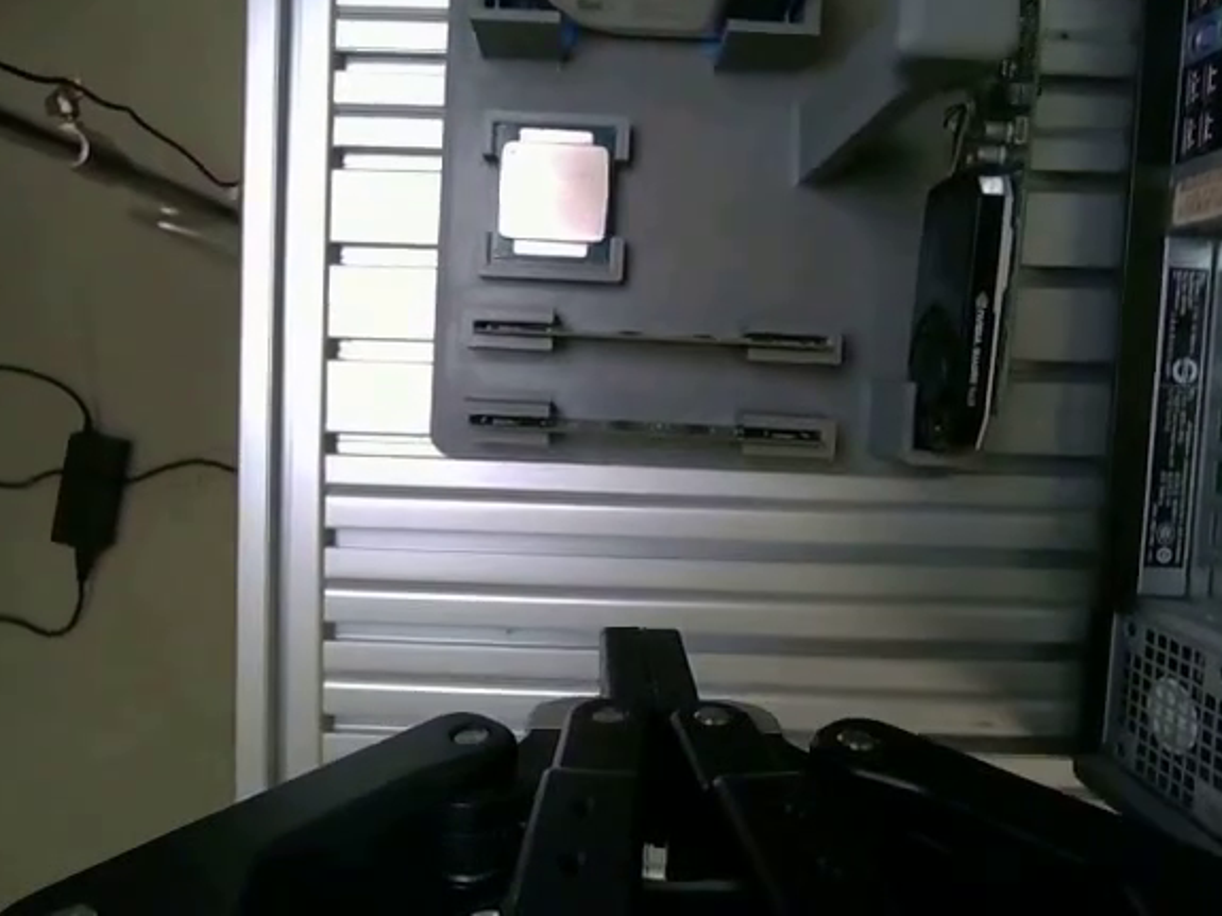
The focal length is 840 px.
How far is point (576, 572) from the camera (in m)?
0.352
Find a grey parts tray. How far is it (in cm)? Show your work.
Position in the image: (736, 251)
Endpoints: (681, 464), (699, 46)
Size in pixels = √((699 - 681)² + (464 - 46)²) = 418 px
Physical size ≈ 16.9 cm
Depth = focal length × physical size / size in pixels = 840 × 16.9 / 418 = 34.0 cm
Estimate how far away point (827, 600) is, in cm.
34.9
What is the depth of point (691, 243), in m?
0.337
